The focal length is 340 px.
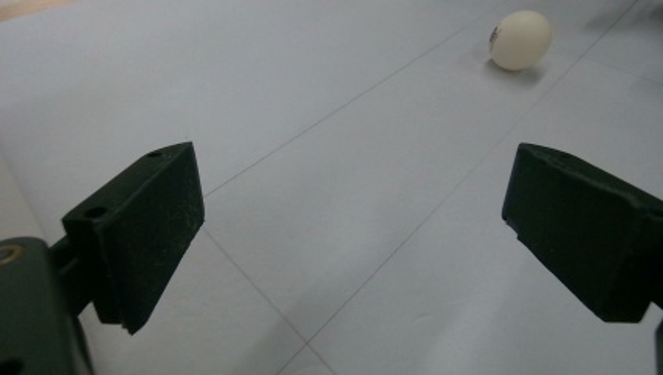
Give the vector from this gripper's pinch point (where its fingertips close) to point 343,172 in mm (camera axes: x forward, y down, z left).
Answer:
(78, -3, -2)

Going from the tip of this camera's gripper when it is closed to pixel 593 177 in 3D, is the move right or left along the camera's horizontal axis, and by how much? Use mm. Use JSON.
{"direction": "right", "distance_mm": 49}

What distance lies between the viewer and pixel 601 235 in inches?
2.59

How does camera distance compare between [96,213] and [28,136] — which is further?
[28,136]

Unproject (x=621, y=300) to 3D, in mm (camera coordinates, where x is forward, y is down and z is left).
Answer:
(66, 22, -57)

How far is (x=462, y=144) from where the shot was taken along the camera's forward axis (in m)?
0.203

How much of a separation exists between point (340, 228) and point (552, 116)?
169mm

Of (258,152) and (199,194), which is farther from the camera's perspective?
(258,152)

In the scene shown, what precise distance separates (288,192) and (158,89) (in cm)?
13.0

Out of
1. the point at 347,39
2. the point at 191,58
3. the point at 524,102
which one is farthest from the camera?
the point at 347,39

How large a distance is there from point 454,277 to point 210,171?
13.3 cm

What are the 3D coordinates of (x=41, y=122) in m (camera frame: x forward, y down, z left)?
(0.205, -0.040, 0.177)

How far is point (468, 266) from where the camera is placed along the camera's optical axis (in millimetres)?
151

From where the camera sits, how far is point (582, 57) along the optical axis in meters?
0.273

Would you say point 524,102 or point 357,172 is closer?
point 357,172

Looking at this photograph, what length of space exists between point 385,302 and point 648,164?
7.18 inches

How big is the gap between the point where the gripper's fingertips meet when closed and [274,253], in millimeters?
64

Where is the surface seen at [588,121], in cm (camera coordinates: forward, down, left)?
(22.1, -4.4, -16.9)

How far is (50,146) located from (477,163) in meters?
0.244

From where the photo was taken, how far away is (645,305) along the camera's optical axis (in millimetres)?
66

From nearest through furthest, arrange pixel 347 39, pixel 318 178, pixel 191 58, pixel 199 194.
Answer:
pixel 199 194 → pixel 318 178 → pixel 191 58 → pixel 347 39

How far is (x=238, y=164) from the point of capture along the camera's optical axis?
0.613ft

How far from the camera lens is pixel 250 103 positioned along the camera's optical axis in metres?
0.222

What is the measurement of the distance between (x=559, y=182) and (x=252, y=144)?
0.158 m

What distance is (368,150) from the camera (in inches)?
7.75

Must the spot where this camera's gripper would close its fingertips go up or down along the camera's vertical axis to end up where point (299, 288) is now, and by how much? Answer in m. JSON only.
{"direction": "down", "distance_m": 0.047}

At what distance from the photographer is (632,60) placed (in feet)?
0.892
